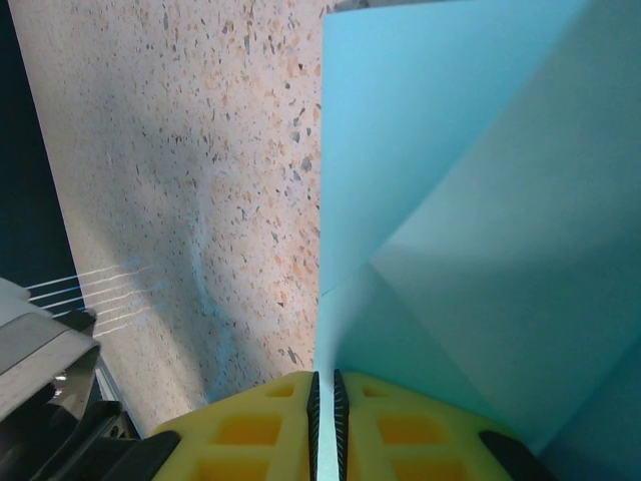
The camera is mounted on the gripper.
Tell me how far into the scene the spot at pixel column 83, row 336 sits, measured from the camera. approx. 11.4 centimeters
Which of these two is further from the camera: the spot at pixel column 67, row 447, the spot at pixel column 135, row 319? the spot at pixel column 135, row 319
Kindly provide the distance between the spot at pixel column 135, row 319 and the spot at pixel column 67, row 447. approx. 15.3 centimeters
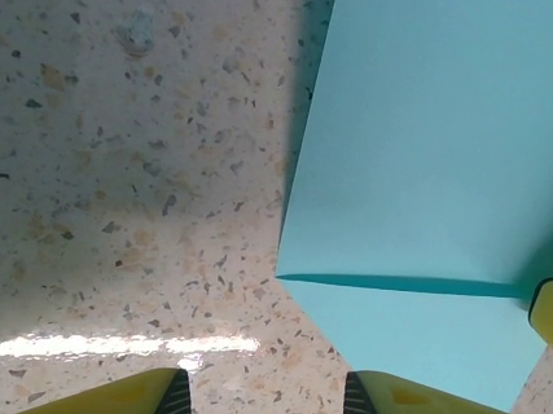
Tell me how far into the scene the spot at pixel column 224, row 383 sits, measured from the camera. approx. 13.5 centimeters
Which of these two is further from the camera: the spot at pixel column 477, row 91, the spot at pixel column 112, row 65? the spot at pixel column 477, row 91
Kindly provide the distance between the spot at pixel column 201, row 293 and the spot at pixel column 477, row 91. approx. 9.0 centimeters
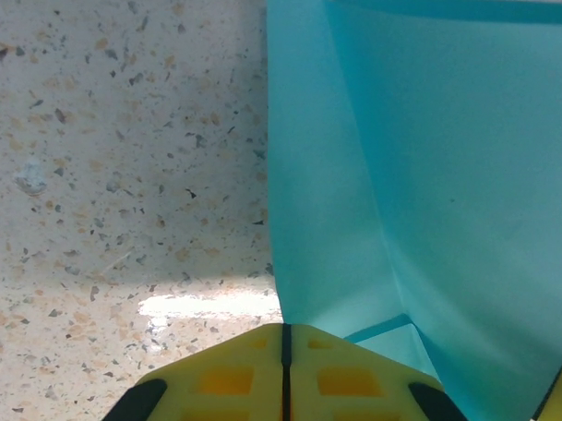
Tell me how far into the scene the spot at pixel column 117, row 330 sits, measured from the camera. approx. 11.3 centimeters
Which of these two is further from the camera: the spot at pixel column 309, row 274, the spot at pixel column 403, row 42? the spot at pixel column 309, row 274
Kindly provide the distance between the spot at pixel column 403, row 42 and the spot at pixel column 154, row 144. approx. 7.1 centimeters
